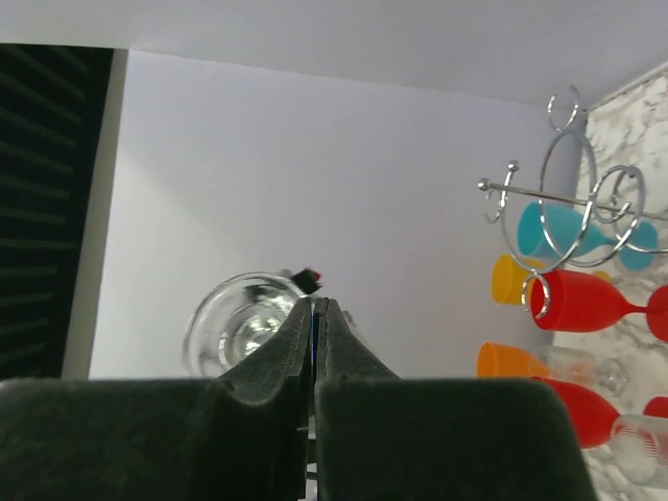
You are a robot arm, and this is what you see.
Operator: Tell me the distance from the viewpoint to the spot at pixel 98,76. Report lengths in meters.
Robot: The camera sees the spot at pixel 98,76 at a depth of 2.543 meters.
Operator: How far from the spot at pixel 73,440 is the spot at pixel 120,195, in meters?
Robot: The direct distance between the spot at pixel 120,195 and the spot at pixel 73,440 works out to 0.933 meters.
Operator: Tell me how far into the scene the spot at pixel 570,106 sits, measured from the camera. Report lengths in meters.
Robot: Measured from the camera, the spot at pixel 570,106 is 0.821 meters away.
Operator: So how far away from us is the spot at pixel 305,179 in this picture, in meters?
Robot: As far as I can tell, the spot at pixel 305,179 is 0.842 meters from the camera.
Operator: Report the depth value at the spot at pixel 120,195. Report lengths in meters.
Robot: From where the picture was taken, the spot at pixel 120,195 is about 0.846 meters away.
